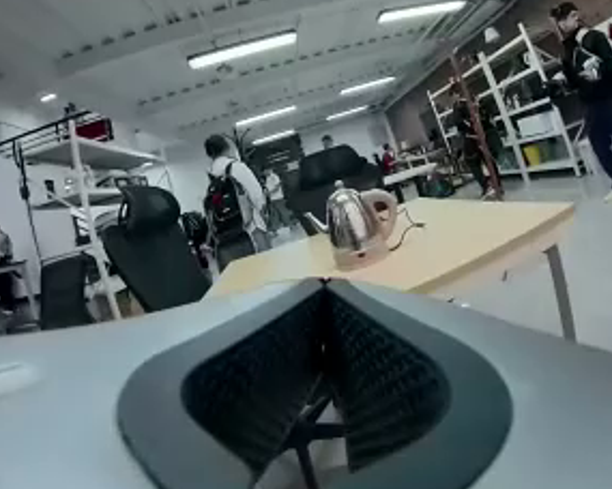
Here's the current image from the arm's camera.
The estimated depth of point column 151, row 209 from the camera is 0.80 m.
The picture puts point column 194, row 9 at a depth of 1.86 m.
When point column 434, row 99 and point column 290, row 46 are compared by distance to the camera, the closer is point column 290, row 46.
